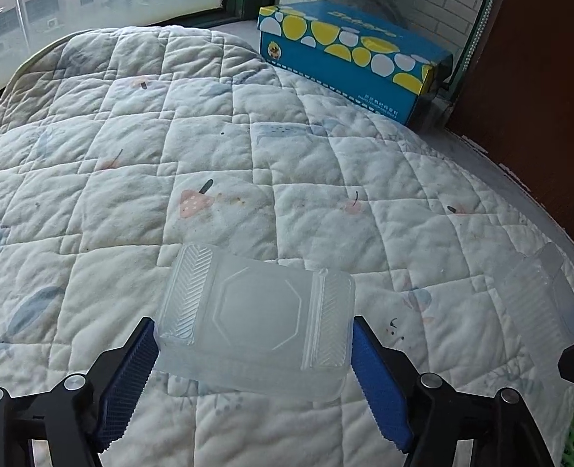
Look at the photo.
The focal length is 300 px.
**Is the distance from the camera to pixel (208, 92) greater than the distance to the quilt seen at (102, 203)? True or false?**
true

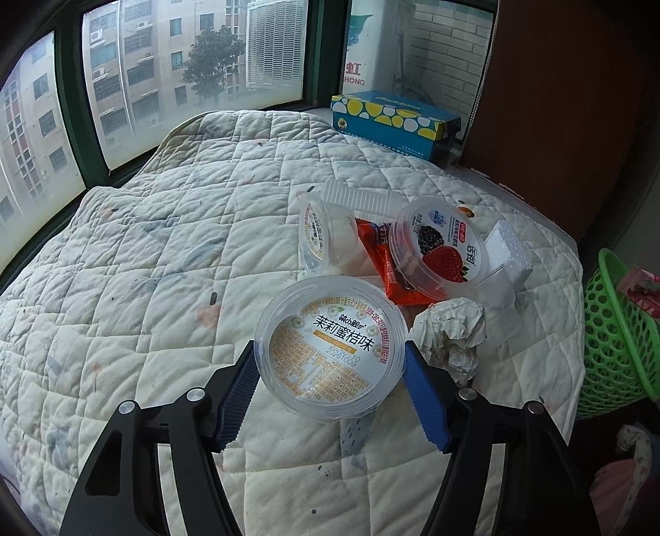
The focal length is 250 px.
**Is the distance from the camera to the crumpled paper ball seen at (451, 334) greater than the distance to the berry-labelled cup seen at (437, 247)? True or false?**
false

